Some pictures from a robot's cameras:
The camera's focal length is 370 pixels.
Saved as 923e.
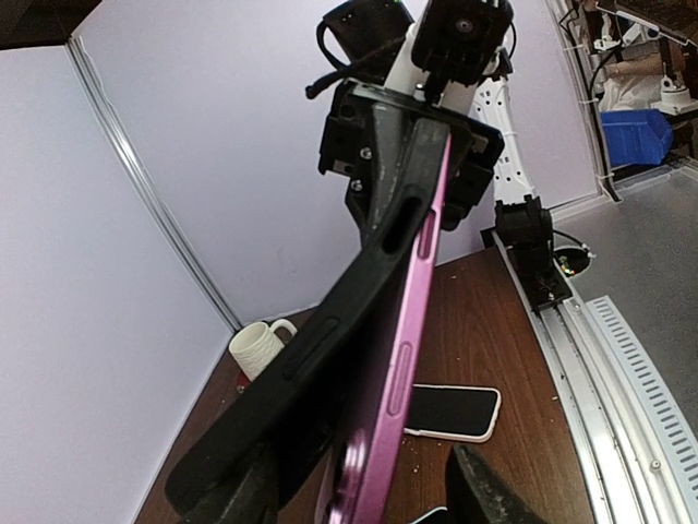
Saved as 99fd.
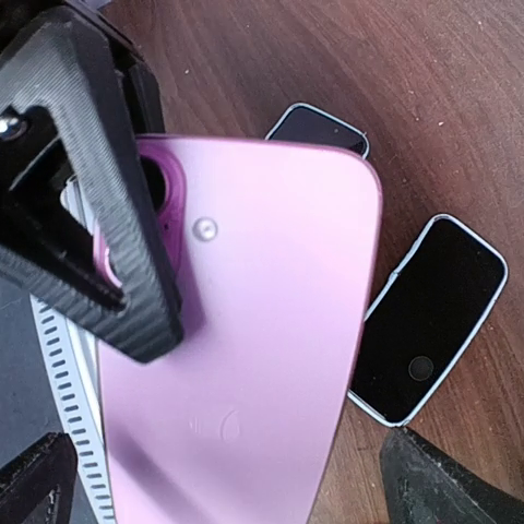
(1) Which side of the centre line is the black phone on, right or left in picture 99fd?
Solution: right
